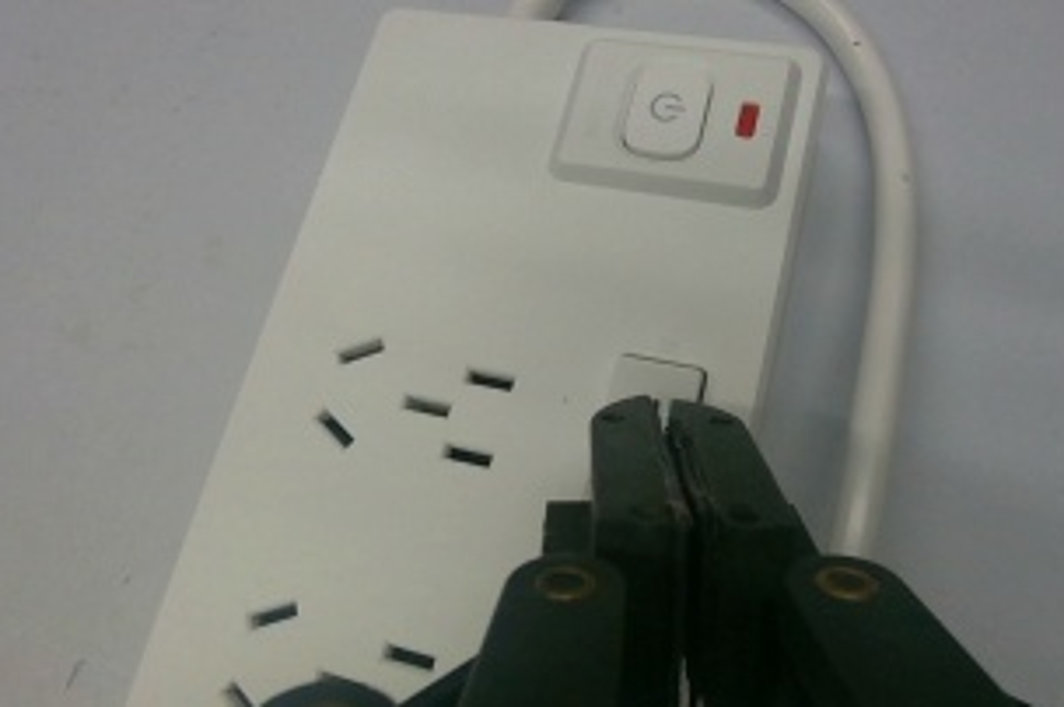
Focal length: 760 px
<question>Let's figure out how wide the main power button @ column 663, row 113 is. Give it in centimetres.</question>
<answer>1.3 cm</answer>
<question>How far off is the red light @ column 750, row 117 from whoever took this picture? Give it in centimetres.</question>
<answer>12.5 cm</answer>
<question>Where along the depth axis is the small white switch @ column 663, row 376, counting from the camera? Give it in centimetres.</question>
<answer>11.8 cm</answer>
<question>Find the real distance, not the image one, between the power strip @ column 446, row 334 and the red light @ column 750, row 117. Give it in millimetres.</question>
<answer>62 mm</answer>
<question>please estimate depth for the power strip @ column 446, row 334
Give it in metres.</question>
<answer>0.126 m</answer>
